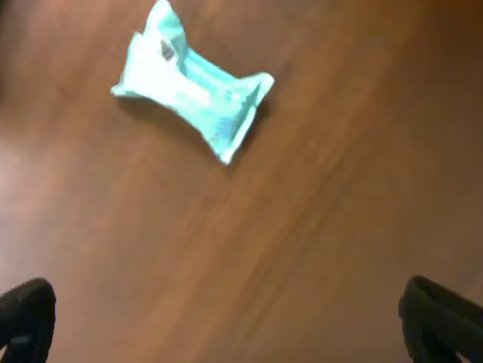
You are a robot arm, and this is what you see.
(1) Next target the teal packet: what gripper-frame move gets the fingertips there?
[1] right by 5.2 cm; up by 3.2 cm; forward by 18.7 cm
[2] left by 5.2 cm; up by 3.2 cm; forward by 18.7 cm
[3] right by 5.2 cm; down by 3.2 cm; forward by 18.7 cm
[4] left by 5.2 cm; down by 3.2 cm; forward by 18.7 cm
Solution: 2
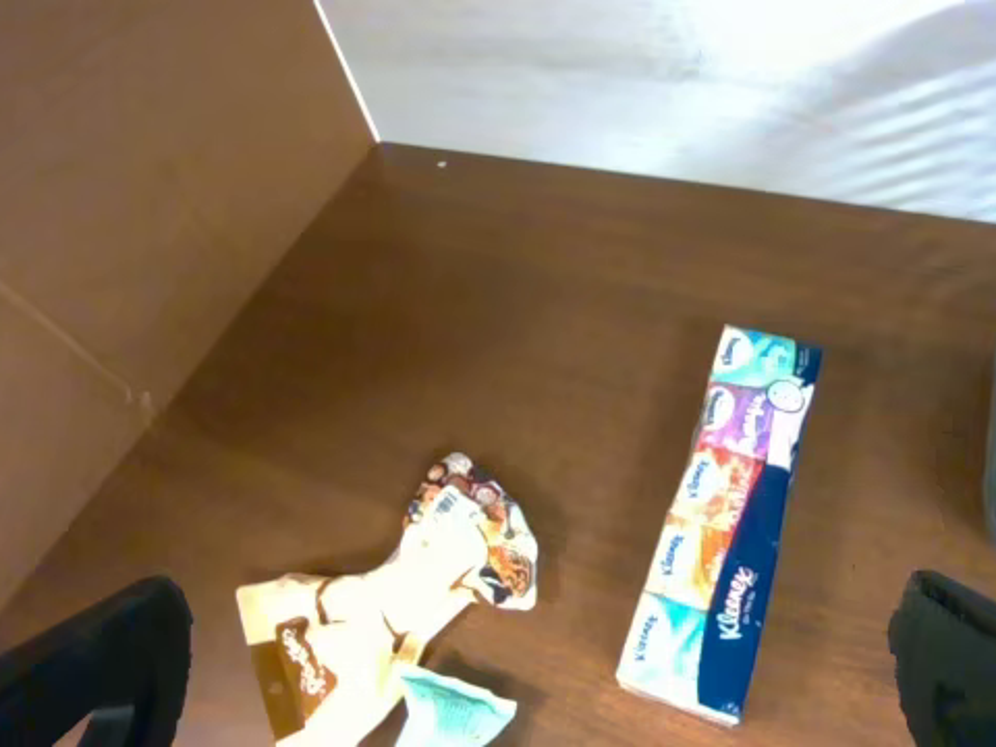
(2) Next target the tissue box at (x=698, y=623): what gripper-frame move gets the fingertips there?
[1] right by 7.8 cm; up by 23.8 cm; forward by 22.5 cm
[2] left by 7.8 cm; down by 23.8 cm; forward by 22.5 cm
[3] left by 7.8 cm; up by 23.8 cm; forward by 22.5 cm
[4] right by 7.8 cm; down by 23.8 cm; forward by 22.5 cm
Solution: 4
